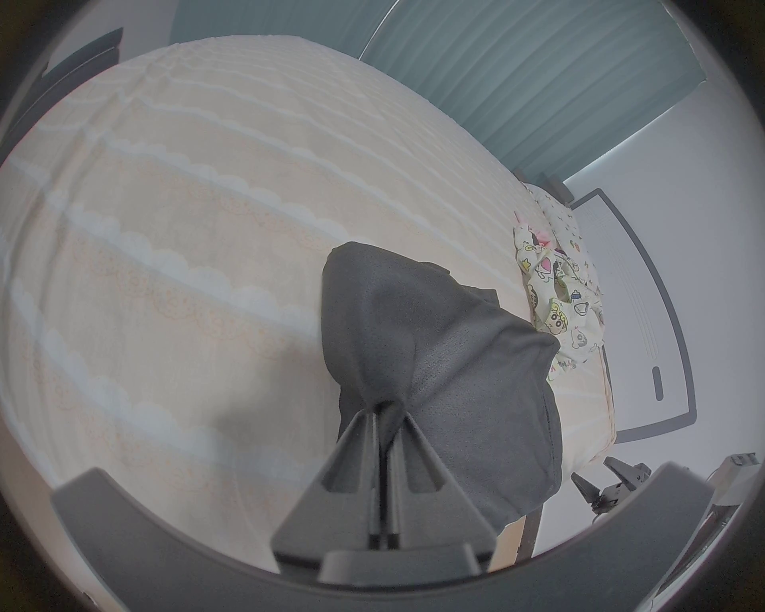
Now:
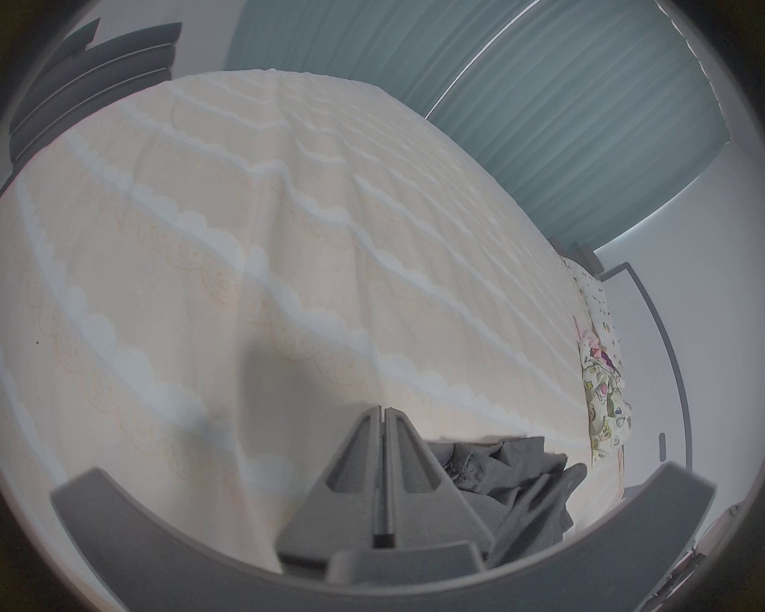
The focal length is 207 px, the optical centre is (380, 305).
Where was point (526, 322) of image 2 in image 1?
[350, 143]
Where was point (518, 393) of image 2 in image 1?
[261, 168]
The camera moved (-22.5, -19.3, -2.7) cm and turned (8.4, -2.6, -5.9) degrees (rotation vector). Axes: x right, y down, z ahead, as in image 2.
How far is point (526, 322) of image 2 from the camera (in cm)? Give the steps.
Match in image 1: (350, 143)
Lens distortion: too large to triangulate
Depth ≈ 26.8 cm
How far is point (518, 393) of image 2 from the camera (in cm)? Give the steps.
Match in image 1: (261, 168)
Lens distortion: too large to triangulate
Depth ≈ 18.4 cm
